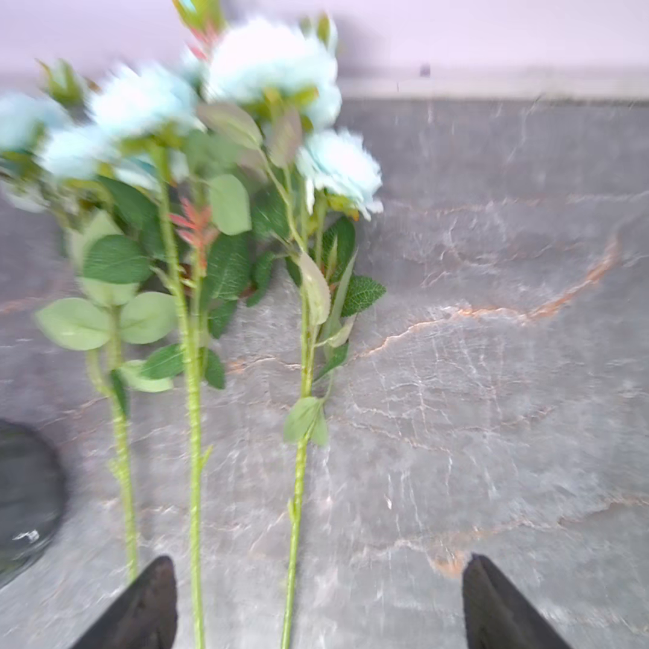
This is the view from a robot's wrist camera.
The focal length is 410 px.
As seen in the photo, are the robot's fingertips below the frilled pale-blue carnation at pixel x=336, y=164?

yes

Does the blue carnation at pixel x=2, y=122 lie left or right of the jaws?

left

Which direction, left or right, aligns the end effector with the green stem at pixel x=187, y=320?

left

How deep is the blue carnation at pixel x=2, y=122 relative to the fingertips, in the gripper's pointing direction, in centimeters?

approx. 25.5 centimeters

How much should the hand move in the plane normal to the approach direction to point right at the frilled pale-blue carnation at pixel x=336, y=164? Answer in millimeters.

10 millimeters right / 75 millimeters up

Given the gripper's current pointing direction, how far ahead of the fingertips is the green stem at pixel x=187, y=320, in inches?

approx. 6.8 inches

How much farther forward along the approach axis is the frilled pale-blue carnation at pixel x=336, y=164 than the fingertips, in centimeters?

approx. 19.7 centimeters

